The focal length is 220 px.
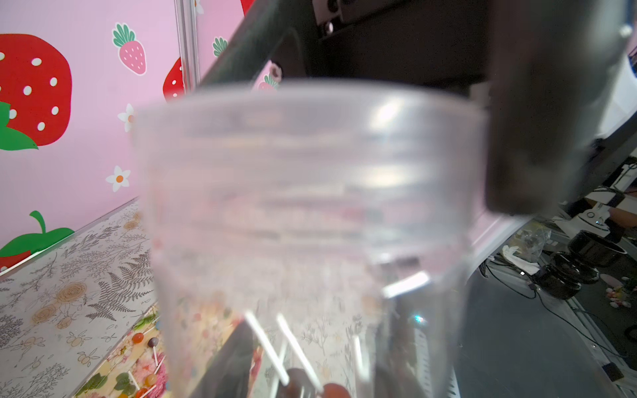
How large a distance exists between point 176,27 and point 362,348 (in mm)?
822

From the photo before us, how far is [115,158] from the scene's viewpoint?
554mm

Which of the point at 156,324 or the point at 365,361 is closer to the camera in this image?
the point at 365,361

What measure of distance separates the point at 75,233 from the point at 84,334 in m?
0.257

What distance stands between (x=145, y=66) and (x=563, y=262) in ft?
3.978

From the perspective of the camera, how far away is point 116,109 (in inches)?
20.65

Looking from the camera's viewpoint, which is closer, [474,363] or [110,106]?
[474,363]

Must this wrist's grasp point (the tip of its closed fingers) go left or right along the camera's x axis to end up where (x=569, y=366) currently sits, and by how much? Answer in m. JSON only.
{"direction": "right", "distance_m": 0.573}

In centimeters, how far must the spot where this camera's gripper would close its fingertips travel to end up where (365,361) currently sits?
24.4

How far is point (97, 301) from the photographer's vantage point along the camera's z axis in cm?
40.4

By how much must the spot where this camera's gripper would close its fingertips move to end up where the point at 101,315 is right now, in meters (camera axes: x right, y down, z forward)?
(-0.366, 0.127, 0.293)

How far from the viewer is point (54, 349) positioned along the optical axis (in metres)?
0.340

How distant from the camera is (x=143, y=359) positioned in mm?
350

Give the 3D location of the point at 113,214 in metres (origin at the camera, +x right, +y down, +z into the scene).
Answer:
(-0.501, 0.019, 0.565)

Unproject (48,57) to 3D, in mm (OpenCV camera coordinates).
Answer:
(-467, -251, 397)

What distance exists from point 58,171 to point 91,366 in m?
0.369

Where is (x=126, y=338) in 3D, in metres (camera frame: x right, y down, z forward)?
(-0.306, 0.205, 0.369)

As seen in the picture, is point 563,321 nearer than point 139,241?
No

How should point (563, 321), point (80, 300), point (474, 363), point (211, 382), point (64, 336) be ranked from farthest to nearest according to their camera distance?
point (563, 321), point (474, 363), point (80, 300), point (64, 336), point (211, 382)

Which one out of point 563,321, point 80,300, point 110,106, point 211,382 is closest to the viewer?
point 211,382

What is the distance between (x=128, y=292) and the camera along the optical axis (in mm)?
427

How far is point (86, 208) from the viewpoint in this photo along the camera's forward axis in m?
0.523

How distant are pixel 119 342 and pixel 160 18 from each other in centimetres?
68.0

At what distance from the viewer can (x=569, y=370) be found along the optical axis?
1.581 ft

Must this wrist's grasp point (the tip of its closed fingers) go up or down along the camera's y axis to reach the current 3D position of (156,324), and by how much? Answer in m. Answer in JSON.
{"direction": "down", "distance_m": 0.144}

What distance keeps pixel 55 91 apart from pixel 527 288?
120.7cm

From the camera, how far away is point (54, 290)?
40.4 cm
